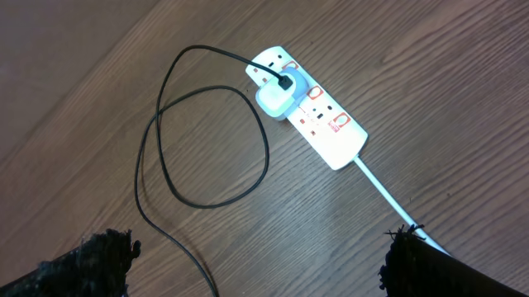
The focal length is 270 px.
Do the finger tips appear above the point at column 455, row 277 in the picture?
Yes.
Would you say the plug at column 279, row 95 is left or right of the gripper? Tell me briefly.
Right.
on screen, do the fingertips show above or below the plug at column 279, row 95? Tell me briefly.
In the image, the fingertips are below the plug at column 279, row 95.
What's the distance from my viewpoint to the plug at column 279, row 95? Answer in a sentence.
It's about 350mm away.
